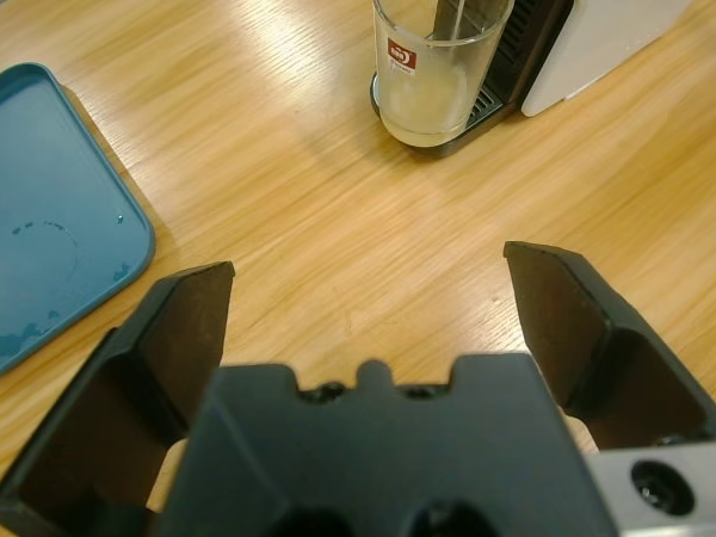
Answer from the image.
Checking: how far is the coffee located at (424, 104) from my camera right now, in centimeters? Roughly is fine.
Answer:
22cm
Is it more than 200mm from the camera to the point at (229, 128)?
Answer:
Yes
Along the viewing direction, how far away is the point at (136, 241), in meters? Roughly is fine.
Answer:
0.27m
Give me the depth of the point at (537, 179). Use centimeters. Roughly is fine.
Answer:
27cm
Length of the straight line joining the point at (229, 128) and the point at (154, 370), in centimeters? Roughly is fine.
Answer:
26cm
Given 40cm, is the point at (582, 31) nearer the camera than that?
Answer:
Yes
